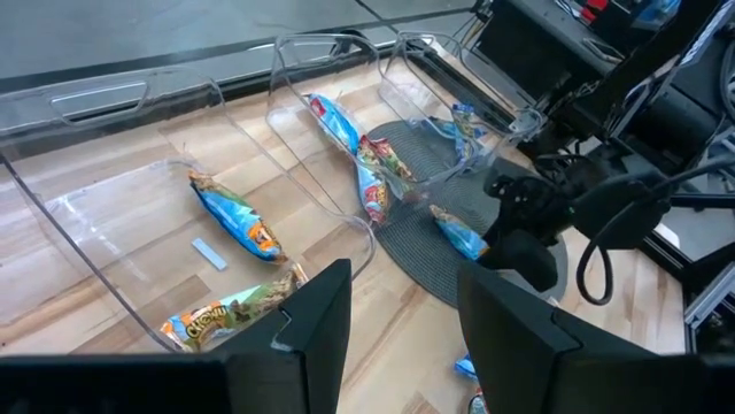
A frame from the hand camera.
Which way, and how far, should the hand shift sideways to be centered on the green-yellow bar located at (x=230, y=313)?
12.9 centimeters left
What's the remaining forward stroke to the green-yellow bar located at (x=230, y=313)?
16.6 centimeters
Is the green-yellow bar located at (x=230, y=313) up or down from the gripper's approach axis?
down
